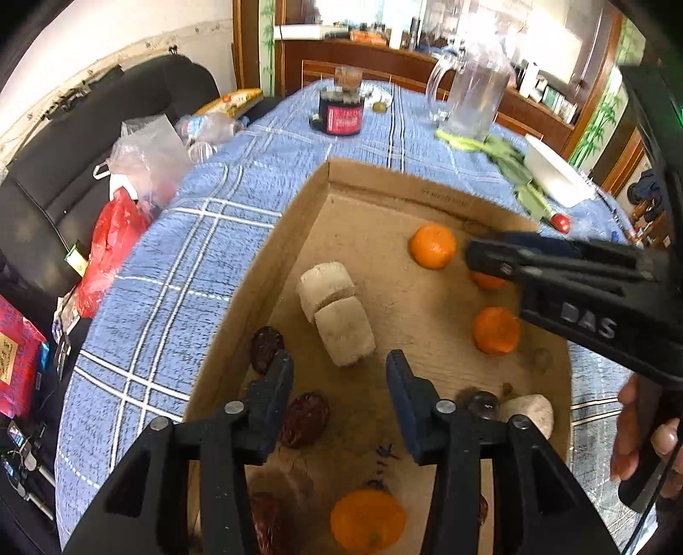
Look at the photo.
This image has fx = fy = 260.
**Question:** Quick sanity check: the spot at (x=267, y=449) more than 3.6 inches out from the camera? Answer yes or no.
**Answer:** no

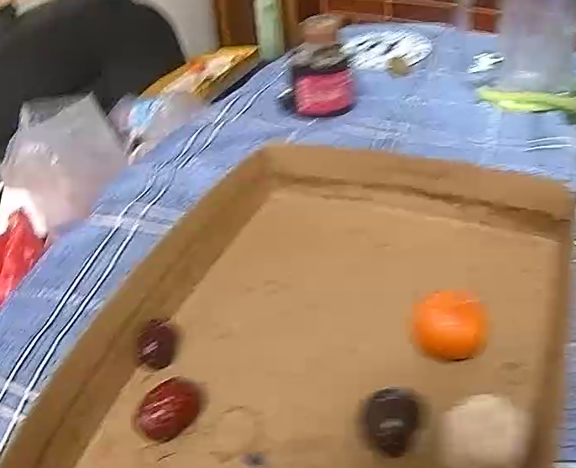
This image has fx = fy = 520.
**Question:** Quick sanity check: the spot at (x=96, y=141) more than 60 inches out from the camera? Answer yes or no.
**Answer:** no

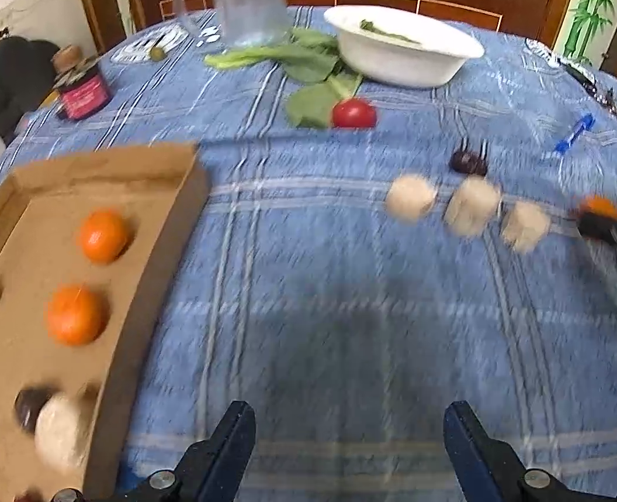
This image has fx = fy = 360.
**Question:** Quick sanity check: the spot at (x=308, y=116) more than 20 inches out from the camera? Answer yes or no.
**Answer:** no

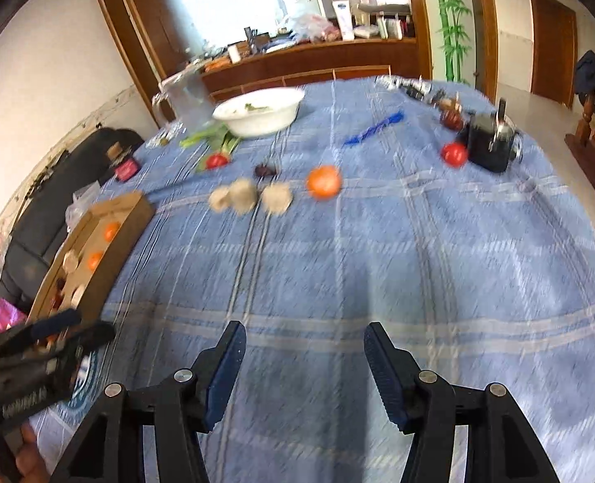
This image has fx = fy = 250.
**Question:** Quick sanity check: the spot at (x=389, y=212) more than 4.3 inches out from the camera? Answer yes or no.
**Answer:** yes

